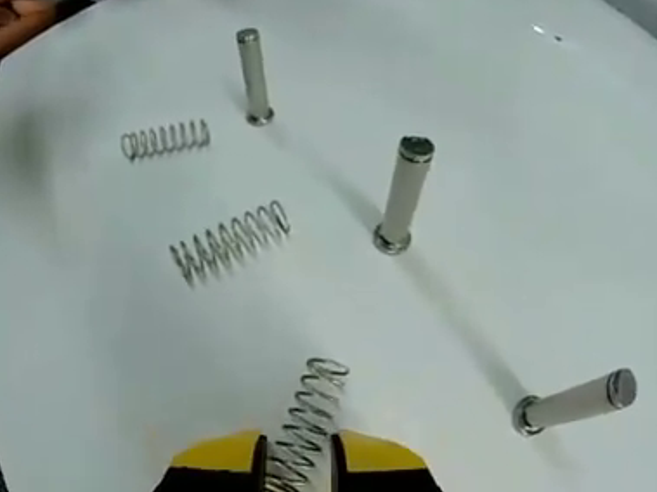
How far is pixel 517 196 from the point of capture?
17.9 centimetres

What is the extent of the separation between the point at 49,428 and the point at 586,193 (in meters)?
0.310

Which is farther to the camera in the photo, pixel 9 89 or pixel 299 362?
pixel 9 89

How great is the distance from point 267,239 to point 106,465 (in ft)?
0.386

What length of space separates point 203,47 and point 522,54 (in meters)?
0.288

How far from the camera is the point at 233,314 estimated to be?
14.0 centimetres

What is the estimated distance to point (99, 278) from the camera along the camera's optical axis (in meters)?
0.146

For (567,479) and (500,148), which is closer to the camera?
(567,479)

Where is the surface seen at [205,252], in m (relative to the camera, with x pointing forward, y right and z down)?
(0.155, -0.054, 0.002)

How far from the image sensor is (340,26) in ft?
0.915

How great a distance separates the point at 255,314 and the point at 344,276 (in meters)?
0.039

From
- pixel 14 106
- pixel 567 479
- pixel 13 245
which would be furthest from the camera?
pixel 14 106

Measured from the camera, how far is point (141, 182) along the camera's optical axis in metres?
0.178

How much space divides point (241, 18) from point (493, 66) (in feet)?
0.747

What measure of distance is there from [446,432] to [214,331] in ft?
0.319

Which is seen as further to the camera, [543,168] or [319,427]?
[543,168]

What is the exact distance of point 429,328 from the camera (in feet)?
0.456

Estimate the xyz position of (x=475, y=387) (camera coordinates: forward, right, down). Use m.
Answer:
(0.126, 0.058, 0.053)

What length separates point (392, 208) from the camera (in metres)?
0.140

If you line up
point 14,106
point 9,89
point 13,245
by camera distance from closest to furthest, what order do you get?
point 13,245
point 14,106
point 9,89

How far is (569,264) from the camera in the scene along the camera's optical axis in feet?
0.517

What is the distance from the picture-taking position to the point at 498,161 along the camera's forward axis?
192 mm

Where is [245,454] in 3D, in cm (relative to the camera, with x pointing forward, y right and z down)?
(8.6, -2.2, 5.7)
